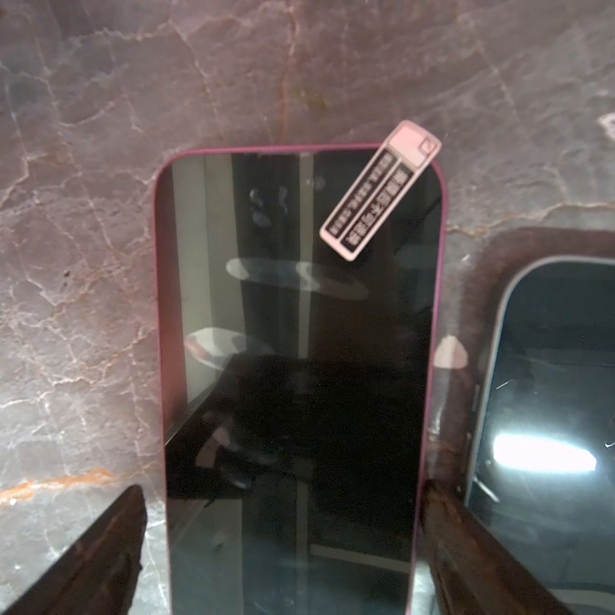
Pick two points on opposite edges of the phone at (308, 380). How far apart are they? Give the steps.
Physical size ≈ 7.5 cm
Edges: (161, 383), (429, 379)
Apparent size = √((429 - 161)² + (383 - 379)²) = 268 px
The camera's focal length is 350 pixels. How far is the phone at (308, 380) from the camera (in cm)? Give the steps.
Distance = focal length × physical size / apparent size = 350 × 7.5 / 268 = 9.8 cm
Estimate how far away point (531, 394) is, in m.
0.084
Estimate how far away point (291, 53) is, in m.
0.087
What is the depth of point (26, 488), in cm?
12.3
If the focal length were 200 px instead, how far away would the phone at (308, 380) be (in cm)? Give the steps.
Distance = focal length × physical size / apparent size = 200 × 7.5 / 268 = 5.6 cm
